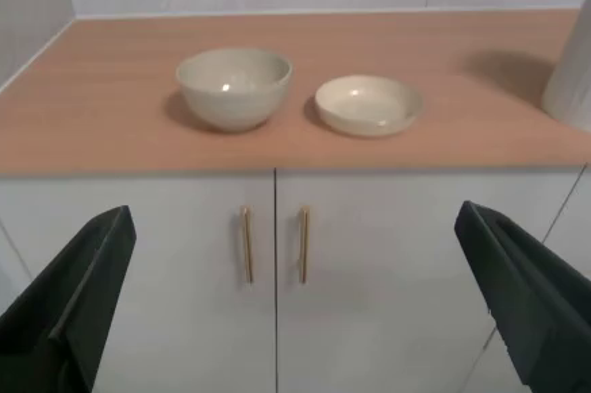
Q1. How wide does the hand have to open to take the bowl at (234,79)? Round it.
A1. 12 cm.

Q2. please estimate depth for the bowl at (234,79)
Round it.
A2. 60 cm.

